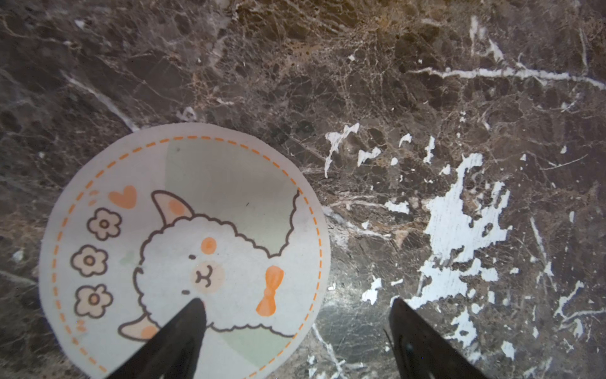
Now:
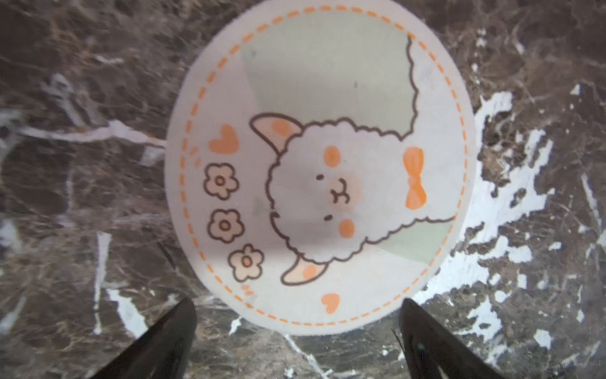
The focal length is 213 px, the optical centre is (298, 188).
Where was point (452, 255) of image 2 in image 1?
[441, 269]
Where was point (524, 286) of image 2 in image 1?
[492, 301]
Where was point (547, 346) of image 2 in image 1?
[512, 357]
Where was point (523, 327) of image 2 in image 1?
[492, 338]
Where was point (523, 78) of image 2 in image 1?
[489, 146]
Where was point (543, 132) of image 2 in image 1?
[503, 183]
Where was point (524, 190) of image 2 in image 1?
[491, 225]
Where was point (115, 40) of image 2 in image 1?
[232, 90]
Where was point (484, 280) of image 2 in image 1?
[463, 293]
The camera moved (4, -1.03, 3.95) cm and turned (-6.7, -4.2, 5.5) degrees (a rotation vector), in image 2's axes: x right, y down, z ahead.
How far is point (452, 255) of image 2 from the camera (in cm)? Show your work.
Same point in image 1: (441, 269)
Lens distortion: small
Corrected for the turn = (441, 269) rotated by (6.7, 4.2, -5.5) degrees = (466, 230)
Disparity in y = 230 - 255 = -25 px
Pixels from centre = 230 - 188 = 42 px
Depth = (focal length × move down - pixels from centre × move ahead) / disparity = (213 × (-1.03) - 42 × 3.95) / (-25) = (-219.39 - 165.9) / (-25) = -385.29 / (-25) = 15.4 cm
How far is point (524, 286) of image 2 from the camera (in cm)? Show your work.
Same point in image 1: (492, 301)
Lens distortion: small, but non-square pixels can throw off triangulation
Depth ≈ 16.3 cm
